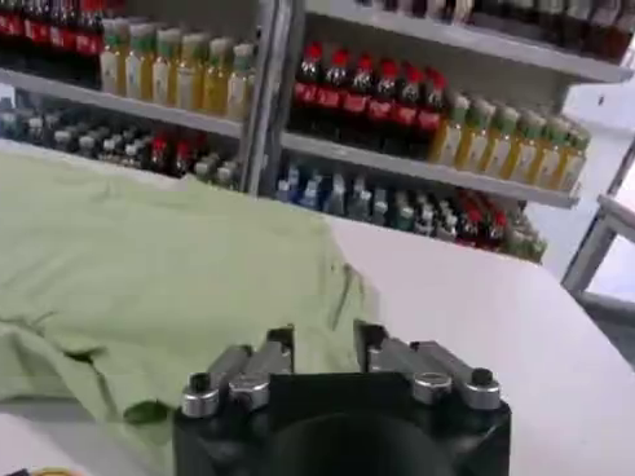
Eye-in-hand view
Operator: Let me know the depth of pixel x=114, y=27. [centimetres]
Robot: Around 117.4 cm.
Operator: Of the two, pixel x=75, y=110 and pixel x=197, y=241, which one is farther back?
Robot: Pixel x=75, y=110.
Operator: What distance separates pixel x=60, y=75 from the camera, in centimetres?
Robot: Around 121.9 cm.
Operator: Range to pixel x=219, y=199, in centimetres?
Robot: Around 52.4 cm.
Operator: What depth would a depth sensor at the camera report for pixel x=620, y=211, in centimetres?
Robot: Around 103.0 cm.
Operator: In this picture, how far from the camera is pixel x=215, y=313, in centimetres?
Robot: Around 33.0 cm.
